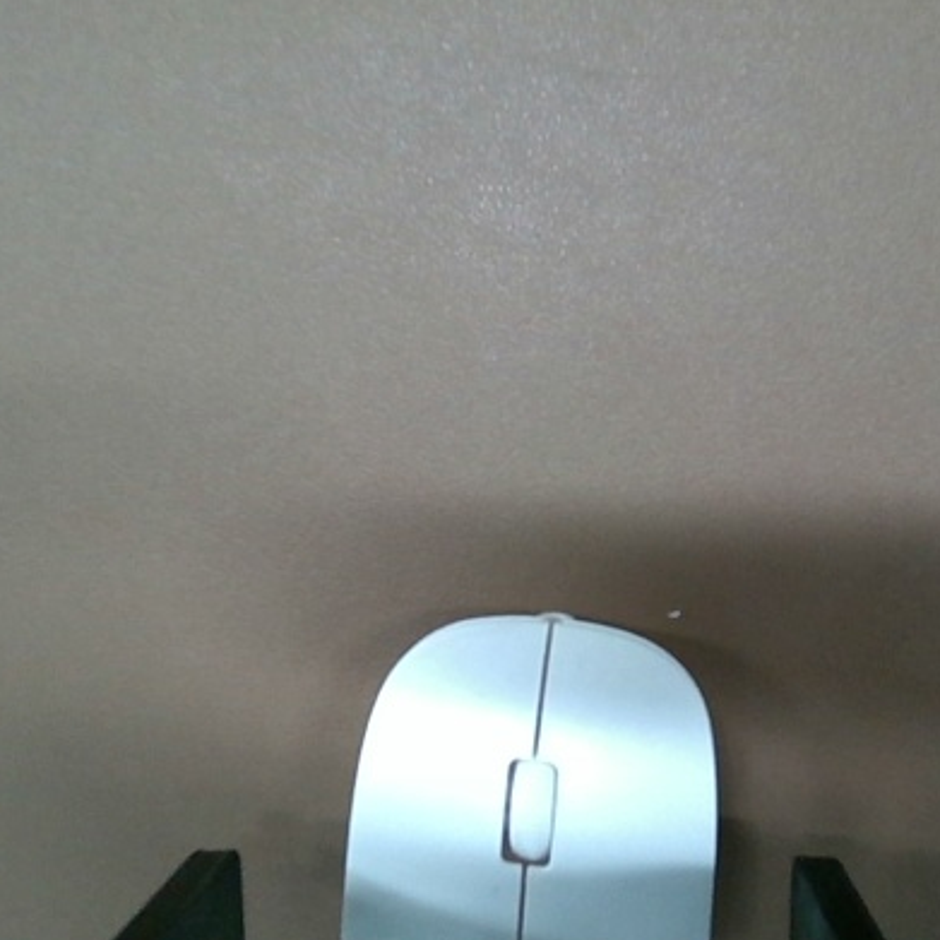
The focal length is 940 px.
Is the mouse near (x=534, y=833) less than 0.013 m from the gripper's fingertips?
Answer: nope
